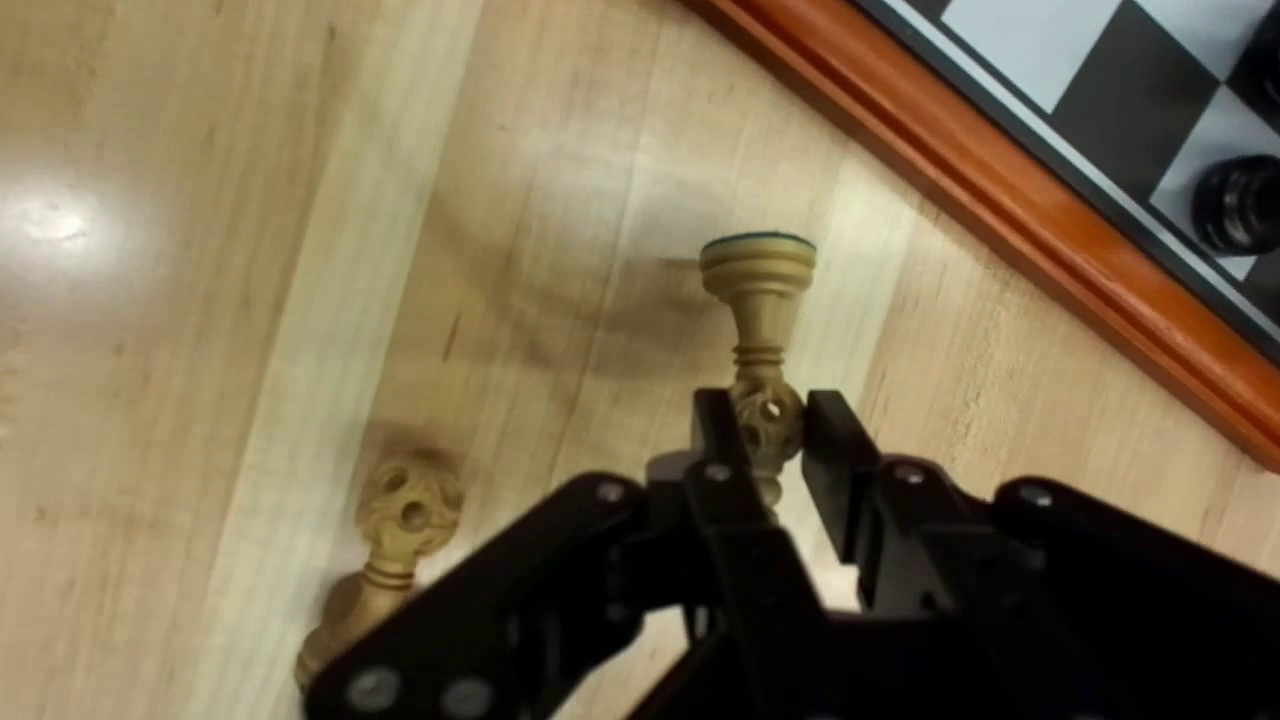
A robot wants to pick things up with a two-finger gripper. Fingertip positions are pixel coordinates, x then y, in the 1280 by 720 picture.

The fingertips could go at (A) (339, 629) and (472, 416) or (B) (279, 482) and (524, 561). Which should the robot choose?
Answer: B

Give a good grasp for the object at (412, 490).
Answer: [[300, 495], [469, 587]]

